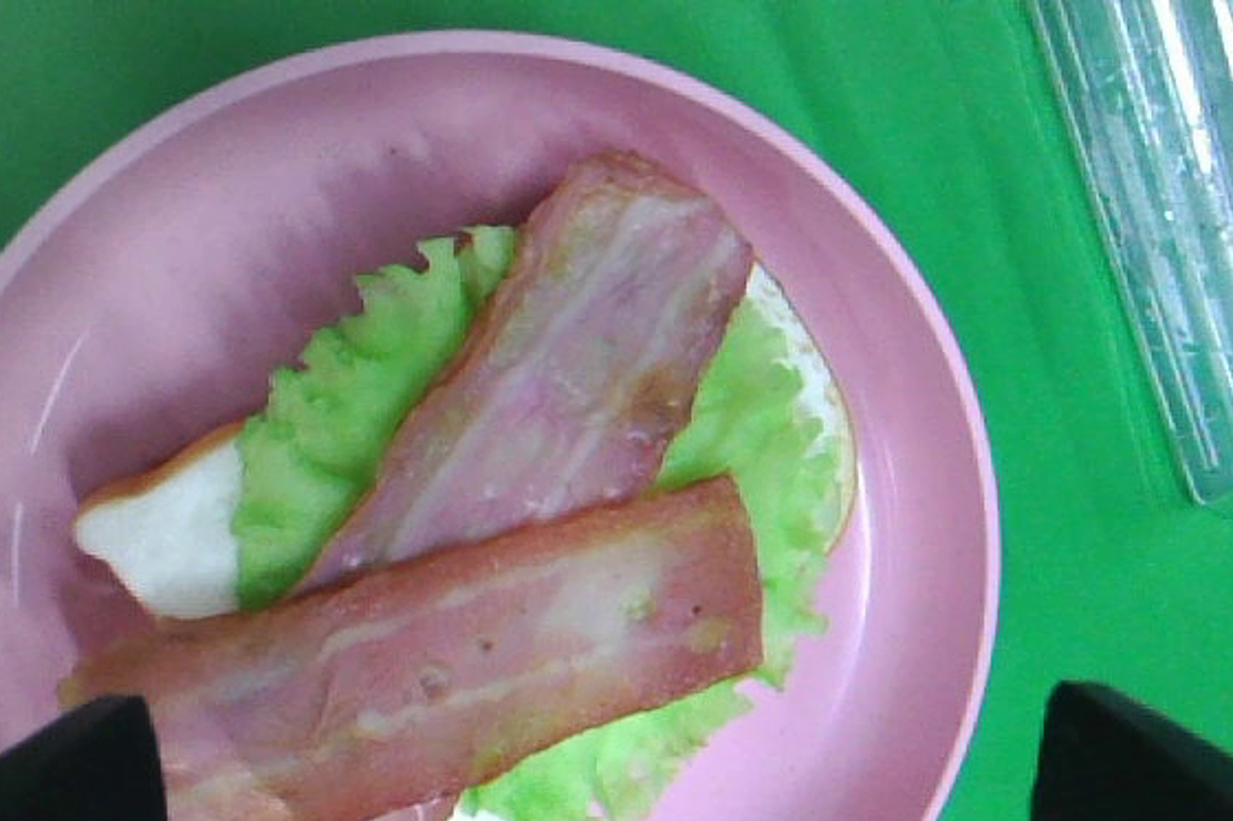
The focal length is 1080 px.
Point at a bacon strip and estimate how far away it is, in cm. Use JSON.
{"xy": [331, 709], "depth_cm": 19.3}
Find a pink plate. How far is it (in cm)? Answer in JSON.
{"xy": [131, 324], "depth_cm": 19.3}
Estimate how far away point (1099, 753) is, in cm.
10.7
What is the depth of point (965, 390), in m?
0.22
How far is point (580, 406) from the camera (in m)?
0.20
